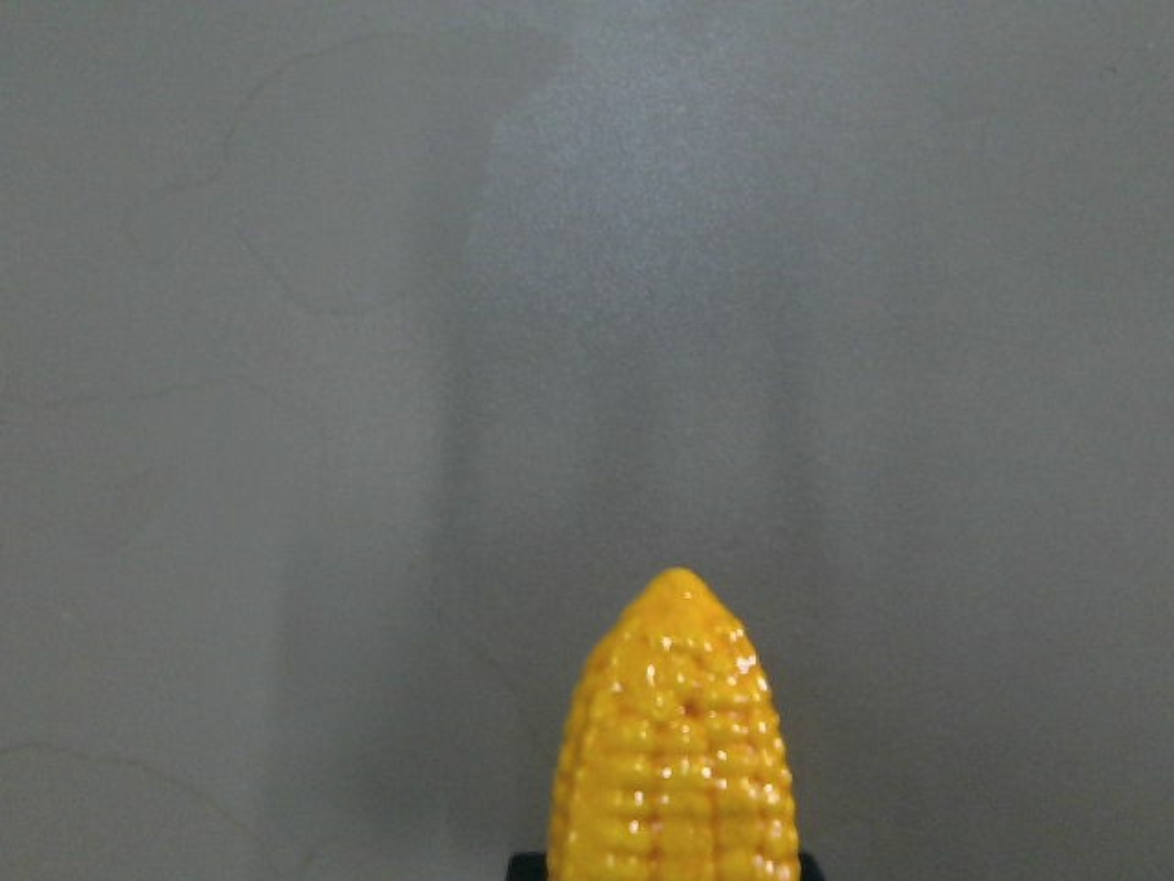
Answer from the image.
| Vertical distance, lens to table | 17 cm. |
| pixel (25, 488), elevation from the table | 0 cm. |
